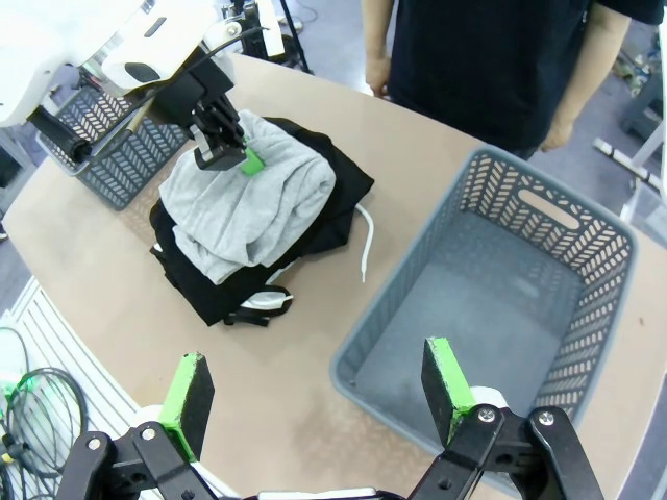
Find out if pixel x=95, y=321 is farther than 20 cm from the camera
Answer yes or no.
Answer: Yes.
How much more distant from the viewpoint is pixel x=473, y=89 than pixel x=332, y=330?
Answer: 11.8 cm.
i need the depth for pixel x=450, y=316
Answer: 43.7 cm.
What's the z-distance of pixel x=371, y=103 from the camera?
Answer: 59.4 cm.
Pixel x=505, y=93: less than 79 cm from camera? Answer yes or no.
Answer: Yes.
